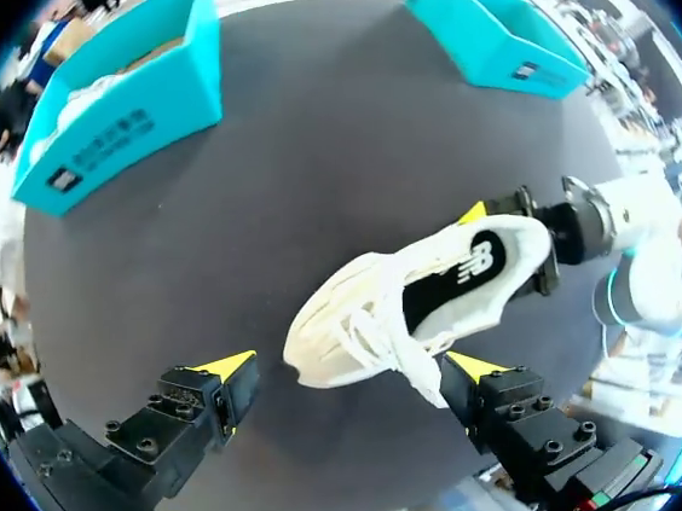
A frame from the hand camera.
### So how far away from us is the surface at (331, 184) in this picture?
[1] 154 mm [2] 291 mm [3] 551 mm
2

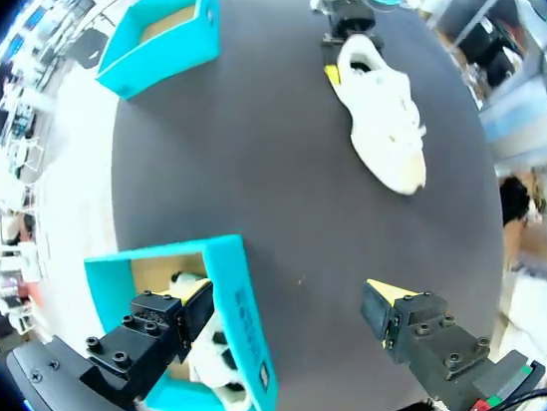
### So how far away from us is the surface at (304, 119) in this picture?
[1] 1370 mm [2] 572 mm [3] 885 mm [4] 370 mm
4

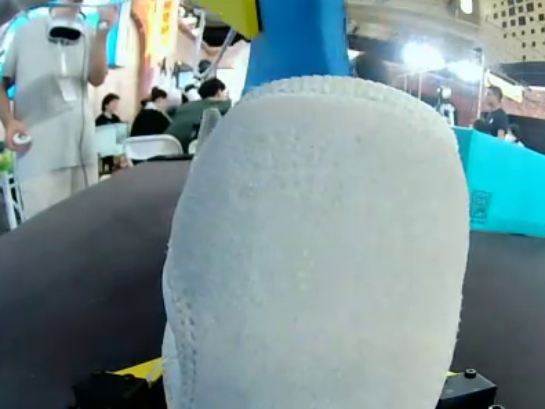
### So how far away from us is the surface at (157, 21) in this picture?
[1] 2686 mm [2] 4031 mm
2

